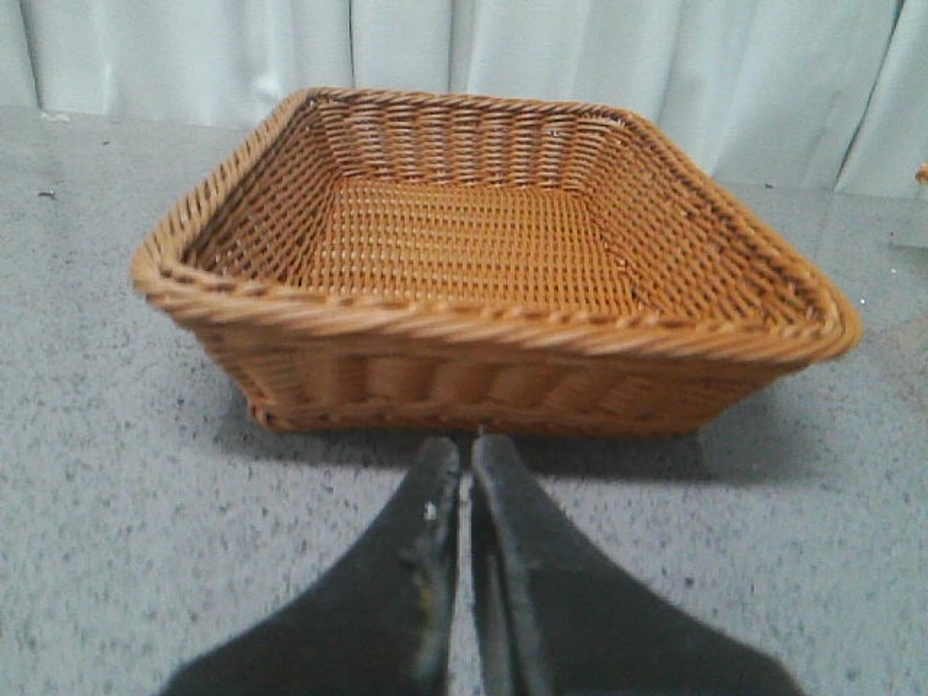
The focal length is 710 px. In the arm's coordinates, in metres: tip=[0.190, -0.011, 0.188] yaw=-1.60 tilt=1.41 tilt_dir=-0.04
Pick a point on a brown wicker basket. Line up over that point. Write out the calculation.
Brown wicker basket: pixel (493, 311)
Going straight down, the gripper lands: below the image
Gap right in the image ~ 0.012 m
Gap up in the image ~ 0.105 m
Image right, in the arm's axes = (cos(yaw), sin(yaw)) = (cos(-1.60), sin(-1.60)) = (-0.029, -1.000)
Image up, in the arm's axes = (-sin(yaw), cos(yaw)) = (1.000, -0.029)
Move = gap right * image right + gap up * image up = 0.012 * (-0.029, -1.000) + 0.105 * (1.000, -0.029) = (0.105, -0.015) m
New position = tip + move = (0.190, -0.011) + (0.105, -0.015) = (0.295, -0.026) m
Distance to move = sqrt(0.105**2 + (-0.015)**2) = 0.106 m
Already lined up (within 0.02 m)? 0.106 >= 0.02, so no
